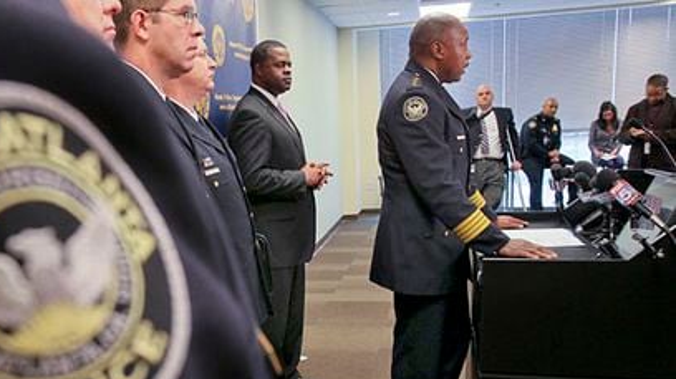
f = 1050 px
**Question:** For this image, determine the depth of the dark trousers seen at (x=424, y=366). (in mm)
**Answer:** 4236 mm

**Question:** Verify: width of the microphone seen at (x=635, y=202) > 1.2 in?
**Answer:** yes

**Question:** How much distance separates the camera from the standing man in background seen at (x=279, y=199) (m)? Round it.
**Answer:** 4.93 m

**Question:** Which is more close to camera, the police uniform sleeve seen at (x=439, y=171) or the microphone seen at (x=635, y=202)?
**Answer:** the microphone

